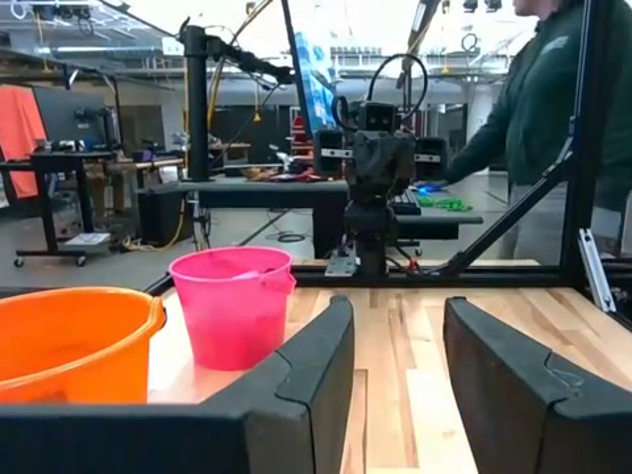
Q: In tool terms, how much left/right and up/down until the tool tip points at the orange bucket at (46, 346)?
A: 10.9 inches left; 5.9 inches down
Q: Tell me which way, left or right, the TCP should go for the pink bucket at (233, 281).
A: left
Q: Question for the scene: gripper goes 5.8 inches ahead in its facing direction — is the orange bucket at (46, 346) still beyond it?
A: yes
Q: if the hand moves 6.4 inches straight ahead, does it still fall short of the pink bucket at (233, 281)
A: yes
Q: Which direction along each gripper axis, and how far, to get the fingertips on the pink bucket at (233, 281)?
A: 5.8 inches left; 5.5 inches down; 12.4 inches forward
